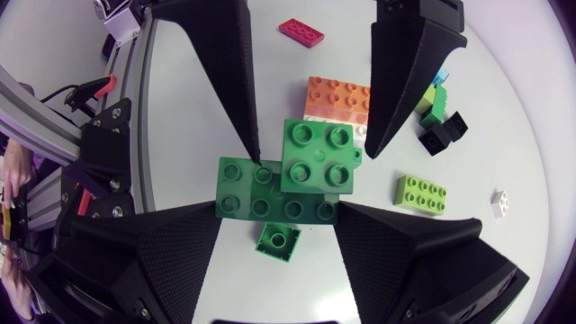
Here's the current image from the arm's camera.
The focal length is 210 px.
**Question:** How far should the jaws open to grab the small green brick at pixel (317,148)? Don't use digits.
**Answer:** three centimetres

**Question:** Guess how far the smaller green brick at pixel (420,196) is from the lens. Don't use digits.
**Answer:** seventeen centimetres

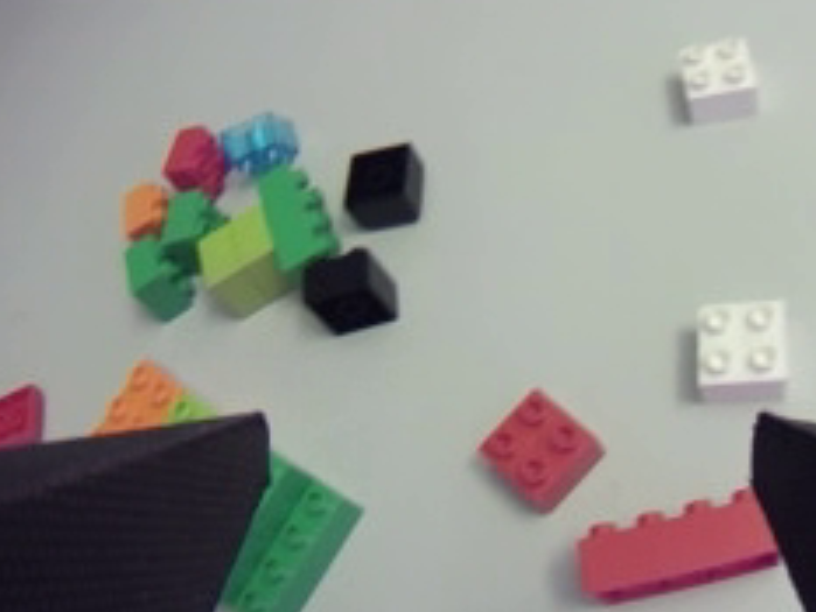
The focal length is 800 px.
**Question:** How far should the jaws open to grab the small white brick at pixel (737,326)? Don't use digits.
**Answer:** three centimetres

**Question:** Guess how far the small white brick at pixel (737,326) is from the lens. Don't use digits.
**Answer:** twenty-eight centimetres

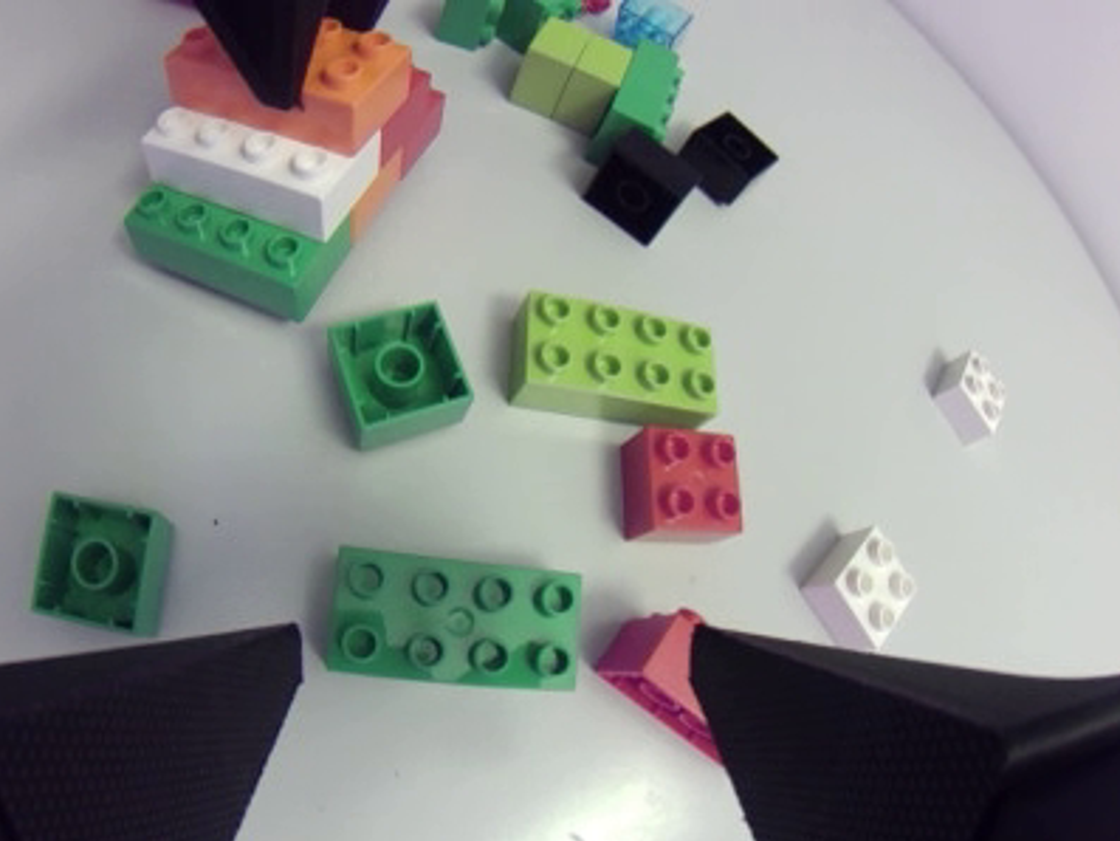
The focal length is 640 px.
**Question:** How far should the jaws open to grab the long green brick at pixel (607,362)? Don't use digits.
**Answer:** three centimetres

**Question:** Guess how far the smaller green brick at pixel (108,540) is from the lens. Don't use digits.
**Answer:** fourteen centimetres

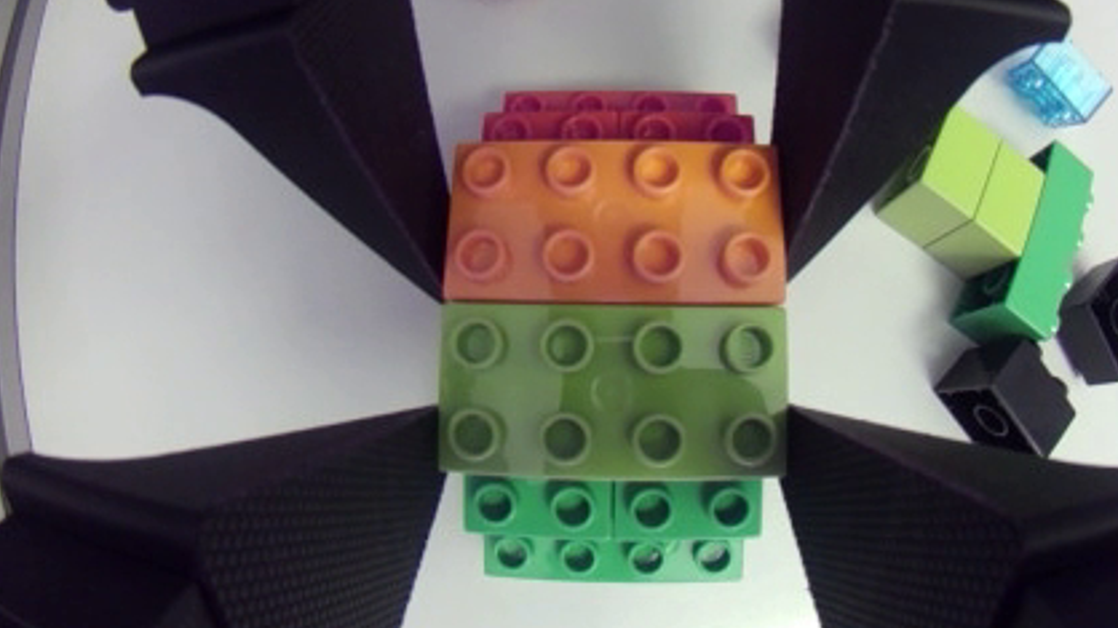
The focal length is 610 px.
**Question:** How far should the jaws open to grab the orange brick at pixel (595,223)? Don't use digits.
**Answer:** three centimetres

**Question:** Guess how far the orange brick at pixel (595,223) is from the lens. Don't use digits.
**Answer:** twelve centimetres

